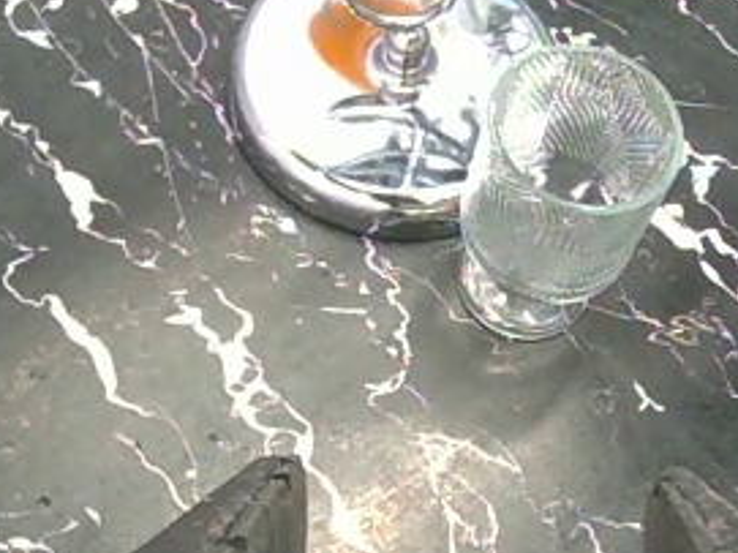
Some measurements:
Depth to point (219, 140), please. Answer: Approximately 20.1 in.
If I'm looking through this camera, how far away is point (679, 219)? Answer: Its depth is about 20.2 in.
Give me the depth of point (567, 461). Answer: 18.0 in from the camera.
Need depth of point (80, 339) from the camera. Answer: Around 18.3 in.
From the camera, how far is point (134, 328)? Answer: About 18.5 in.
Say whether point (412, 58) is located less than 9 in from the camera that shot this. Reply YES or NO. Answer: NO
